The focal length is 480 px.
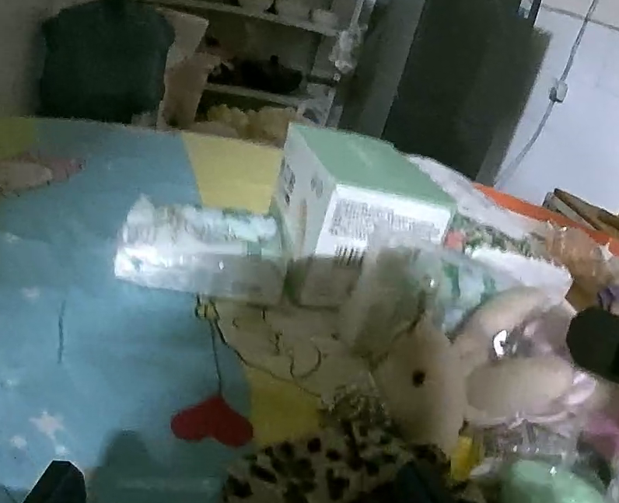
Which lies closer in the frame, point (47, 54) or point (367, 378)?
point (367, 378)

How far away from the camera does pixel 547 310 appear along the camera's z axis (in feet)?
0.539

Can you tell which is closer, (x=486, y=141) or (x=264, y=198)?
(x=264, y=198)

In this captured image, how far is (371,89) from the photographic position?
2082mm

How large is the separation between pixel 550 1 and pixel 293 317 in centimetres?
249.0

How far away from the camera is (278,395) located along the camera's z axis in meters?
0.169

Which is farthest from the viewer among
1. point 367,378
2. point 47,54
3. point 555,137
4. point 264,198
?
point 555,137

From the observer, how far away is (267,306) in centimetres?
21.7

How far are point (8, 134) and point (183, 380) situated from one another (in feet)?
0.984

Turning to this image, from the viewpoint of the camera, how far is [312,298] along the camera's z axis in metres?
0.221

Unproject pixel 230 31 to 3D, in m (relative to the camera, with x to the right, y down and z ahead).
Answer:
(-0.318, -1.008, 1.981)

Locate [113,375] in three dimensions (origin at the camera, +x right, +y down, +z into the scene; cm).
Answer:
(-6.8, 4.2, 15.3)

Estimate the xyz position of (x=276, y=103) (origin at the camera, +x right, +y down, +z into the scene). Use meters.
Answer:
(-0.126, -0.641, 1.983)

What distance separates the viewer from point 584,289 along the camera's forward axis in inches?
14.89

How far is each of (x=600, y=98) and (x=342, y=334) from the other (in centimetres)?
208.3

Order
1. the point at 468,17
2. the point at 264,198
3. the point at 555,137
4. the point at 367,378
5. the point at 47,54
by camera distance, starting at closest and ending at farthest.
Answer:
the point at 367,378 → the point at 264,198 → the point at 47,54 → the point at 468,17 → the point at 555,137

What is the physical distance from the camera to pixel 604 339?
122 millimetres

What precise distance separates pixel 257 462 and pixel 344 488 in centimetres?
2.7

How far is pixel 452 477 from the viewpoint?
137 mm

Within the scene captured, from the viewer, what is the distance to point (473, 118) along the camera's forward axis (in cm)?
206.3

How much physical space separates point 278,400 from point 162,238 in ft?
0.282

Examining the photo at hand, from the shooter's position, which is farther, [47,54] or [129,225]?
[47,54]

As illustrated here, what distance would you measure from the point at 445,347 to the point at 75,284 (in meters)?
0.154
